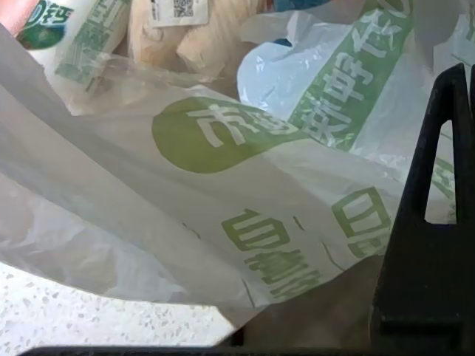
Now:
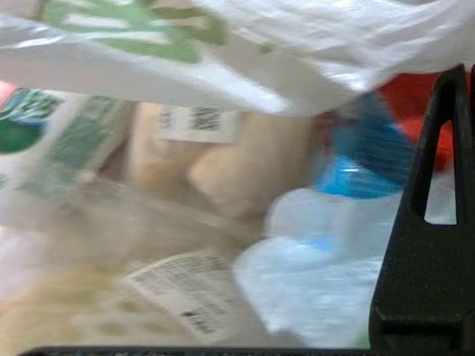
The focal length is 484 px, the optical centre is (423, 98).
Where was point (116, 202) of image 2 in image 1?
[129, 73]
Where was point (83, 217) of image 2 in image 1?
[108, 87]
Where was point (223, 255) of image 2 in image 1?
[212, 101]
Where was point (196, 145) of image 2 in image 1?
[180, 28]
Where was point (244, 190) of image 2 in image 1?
[219, 55]
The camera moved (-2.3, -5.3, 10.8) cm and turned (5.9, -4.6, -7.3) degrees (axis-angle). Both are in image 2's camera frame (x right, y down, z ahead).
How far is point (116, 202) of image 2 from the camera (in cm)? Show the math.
Match in image 1: (129, 73)
Lens distortion: small
Without the rotation = (129, 73) rotated by (-5.9, 4.6, 7.3) degrees = (183, 90)
Parallax in y = 90 − 202 = -112 px
Pixels from centre = 90 − 98 = -8 px
Depth = (focal length × move down − pixels from centre × move ahead) ÷ parallax = (484 × (-5.3) − (-8) × 10.8) ÷ (-112) = (-2565.2 − (-86.4)) ÷ (-112) = -2478.8 ÷ (-112) = 22.1 cm
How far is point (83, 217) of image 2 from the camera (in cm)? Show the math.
Match in image 1: (108, 87)
Lens distortion: small
Without the rotation = (108, 87) rotated by (-5.9, 4.6, 7.3) degrees = (162, 100)
Parallax in y = 100 − 217 = -117 px
Pixels from centre = 100 − 98 = 2 px
Depth = (focal length × move down − pixels from centre × move ahead) ÷ parallax = (484 × (-5.3) − 2 × 10.8) ÷ (-117) = (-2565.2 − 21.6) ÷ (-117) = -2586.8 ÷ (-117) = 22.1 cm
